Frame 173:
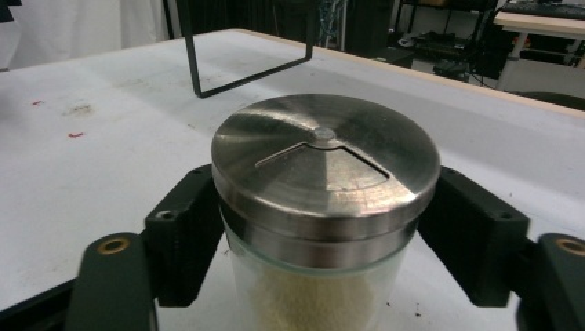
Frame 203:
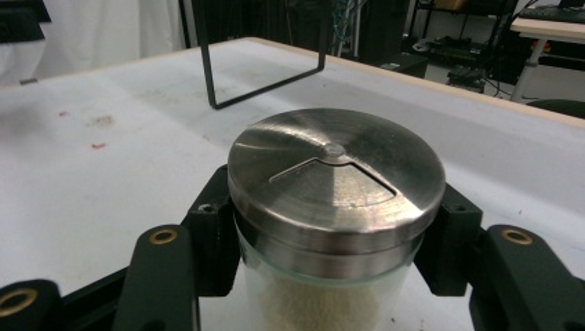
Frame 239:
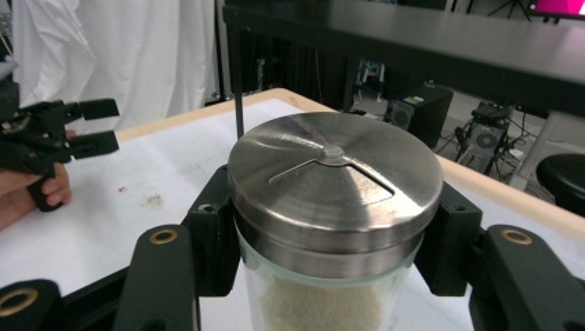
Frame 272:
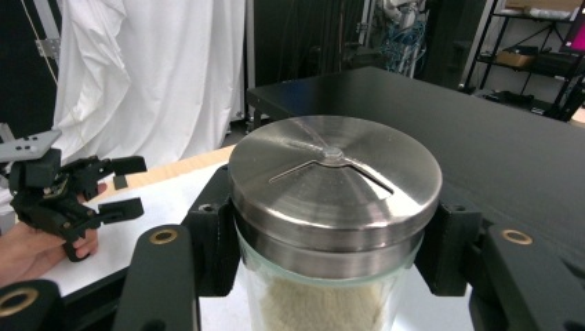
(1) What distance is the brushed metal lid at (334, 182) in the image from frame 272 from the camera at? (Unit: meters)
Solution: 0.07 meters
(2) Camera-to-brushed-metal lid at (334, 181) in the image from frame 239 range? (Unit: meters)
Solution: 0.07 meters
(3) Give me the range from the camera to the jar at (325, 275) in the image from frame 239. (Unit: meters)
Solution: 0.07 meters
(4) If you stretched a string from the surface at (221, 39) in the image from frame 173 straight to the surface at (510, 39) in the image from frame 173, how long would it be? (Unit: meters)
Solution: 2.42 meters
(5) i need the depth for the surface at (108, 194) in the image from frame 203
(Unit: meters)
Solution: 0.22 meters
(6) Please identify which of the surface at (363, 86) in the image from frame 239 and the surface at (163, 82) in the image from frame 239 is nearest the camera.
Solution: The surface at (163, 82) in the image from frame 239
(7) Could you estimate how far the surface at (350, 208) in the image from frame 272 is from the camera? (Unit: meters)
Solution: 0.07 meters
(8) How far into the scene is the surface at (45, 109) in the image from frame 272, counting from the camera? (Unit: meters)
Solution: 1.45 meters
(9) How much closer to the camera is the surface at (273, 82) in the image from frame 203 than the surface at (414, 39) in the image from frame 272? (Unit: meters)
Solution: 1.70 meters
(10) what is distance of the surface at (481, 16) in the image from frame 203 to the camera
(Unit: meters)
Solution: 2.59 meters
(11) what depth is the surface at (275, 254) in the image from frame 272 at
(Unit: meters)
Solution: 0.07 meters
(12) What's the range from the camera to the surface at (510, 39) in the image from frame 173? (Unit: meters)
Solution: 2.13 meters
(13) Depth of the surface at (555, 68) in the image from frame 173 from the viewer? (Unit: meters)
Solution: 1.30 meters
